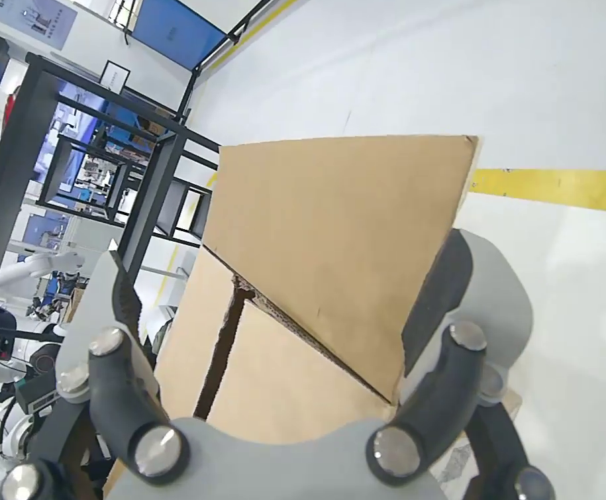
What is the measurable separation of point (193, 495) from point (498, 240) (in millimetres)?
288

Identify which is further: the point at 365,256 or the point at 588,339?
the point at 588,339

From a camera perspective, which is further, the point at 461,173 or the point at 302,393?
the point at 302,393

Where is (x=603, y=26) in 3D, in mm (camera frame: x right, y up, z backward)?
(792, 576, -729)

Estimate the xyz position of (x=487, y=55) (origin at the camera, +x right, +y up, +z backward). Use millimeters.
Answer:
(611, 632, -973)

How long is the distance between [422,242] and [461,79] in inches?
46.31

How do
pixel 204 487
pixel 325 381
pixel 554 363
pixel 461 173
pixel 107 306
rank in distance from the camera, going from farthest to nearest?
pixel 554 363 > pixel 325 381 > pixel 461 173 > pixel 107 306 > pixel 204 487

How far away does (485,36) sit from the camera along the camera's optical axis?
1.00 m

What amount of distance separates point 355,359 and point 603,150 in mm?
903

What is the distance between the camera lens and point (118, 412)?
0.217 ft

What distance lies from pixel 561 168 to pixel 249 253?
85.6cm

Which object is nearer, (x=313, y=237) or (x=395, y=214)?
(x=395, y=214)

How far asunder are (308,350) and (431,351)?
118mm

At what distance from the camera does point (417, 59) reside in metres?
1.21

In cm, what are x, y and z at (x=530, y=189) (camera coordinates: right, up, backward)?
(57.7, 14.7, -79.1)

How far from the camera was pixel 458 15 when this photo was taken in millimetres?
1103

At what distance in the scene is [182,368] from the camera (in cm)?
33.3

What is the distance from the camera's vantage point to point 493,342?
3.06 inches

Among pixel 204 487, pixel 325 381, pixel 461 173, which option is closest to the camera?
pixel 204 487

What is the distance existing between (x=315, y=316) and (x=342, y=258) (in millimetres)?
40

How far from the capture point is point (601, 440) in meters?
0.20

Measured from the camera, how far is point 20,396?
1.308 feet

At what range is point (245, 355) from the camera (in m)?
0.24
